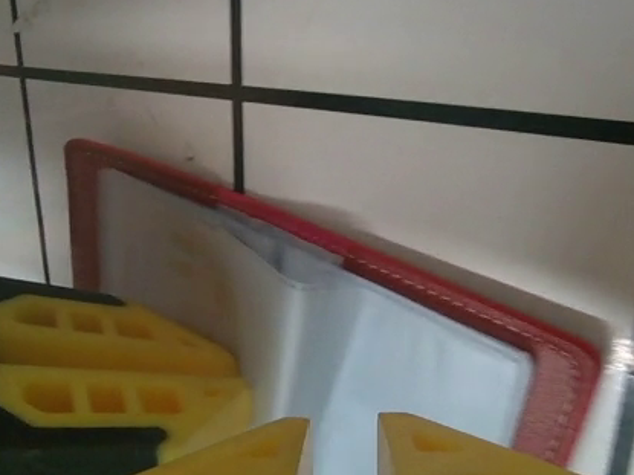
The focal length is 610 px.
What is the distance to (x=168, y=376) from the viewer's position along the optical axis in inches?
5.62

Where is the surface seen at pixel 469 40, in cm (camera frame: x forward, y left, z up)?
(11.4, -2.9, 3.8)

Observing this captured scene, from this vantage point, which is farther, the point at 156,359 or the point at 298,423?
the point at 156,359

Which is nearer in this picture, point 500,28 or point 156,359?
point 500,28

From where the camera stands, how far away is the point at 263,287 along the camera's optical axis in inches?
6.07

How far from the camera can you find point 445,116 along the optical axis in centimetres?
12.1

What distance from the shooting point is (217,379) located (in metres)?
0.15

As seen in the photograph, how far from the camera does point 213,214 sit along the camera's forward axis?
166mm

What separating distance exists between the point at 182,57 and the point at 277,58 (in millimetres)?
32

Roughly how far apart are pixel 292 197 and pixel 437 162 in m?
0.04

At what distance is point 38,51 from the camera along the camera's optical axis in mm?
197

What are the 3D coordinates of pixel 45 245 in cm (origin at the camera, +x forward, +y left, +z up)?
(22.6, 10.1, -0.3)

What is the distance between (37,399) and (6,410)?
0.034ft

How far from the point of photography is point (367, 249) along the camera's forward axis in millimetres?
140

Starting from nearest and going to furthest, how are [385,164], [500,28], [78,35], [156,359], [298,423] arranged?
[298,423] < [500,28] < [385,164] < [156,359] < [78,35]

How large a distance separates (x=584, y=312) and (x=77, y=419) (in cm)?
10.0

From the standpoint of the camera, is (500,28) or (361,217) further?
(361,217)

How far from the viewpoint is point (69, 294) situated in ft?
0.53

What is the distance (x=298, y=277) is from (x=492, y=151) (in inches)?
2.19

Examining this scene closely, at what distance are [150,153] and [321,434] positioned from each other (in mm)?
93

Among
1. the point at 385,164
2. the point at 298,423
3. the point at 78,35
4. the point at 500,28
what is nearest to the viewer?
the point at 298,423

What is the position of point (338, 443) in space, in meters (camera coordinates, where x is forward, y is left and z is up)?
(0.153, -0.005, -0.052)

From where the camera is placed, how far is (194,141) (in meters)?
0.17
